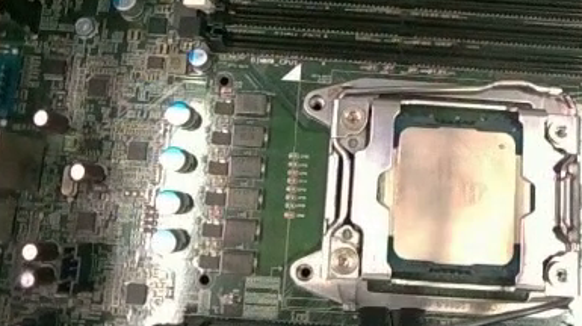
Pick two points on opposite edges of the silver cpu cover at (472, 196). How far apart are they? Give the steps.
True size ~ 8.3 cm
Edges: (327, 188), (580, 202)
Apparent size = sqrt((580 - 327)**2 + (202 - 188)**2) = 253 px
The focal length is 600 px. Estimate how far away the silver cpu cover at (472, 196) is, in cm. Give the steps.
Distance from the camera = focal length * true size / apparent size = 600 * 8.3 / 253 = 19.7 cm
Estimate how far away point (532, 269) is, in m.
0.190
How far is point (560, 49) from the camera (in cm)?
20.9
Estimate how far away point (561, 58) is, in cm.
20.6
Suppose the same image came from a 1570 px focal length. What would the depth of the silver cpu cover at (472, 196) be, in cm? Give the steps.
Distance from the camera = focal length * true size / apparent size = 1570 * 8.3 / 253 = 51.5 cm
